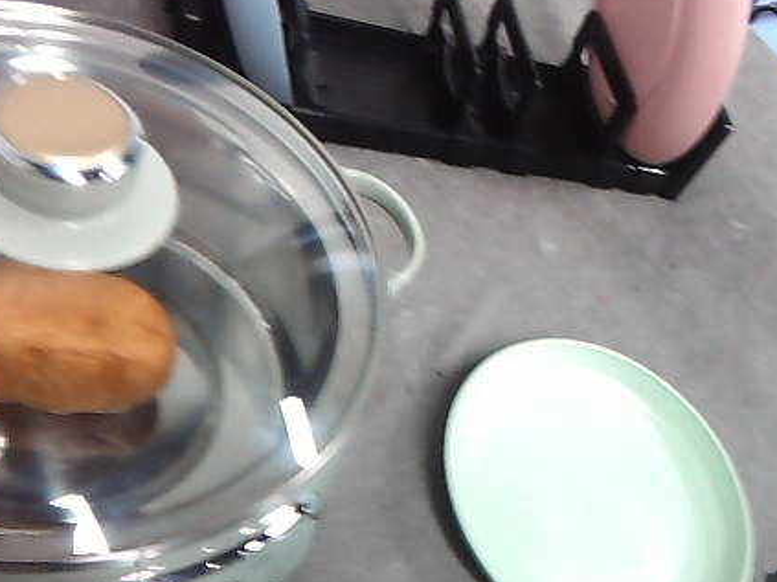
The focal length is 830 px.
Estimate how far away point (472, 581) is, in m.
0.453
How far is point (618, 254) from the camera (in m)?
0.644
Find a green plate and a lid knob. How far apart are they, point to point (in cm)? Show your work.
Green plate: pixel (597, 491), depth ~ 51.4 cm
Lid knob: pixel (63, 145), depth ~ 25.4 cm
Difference across the image ~ 24.3 cm
Depth difference = 51.4 - 25.4 = 26.0 cm
Distance = sqrt(difference across the image**2 + depth difference**2) = sqrt(24.3**2 + 26.0**2) = 35.6 cm
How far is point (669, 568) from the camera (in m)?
0.504
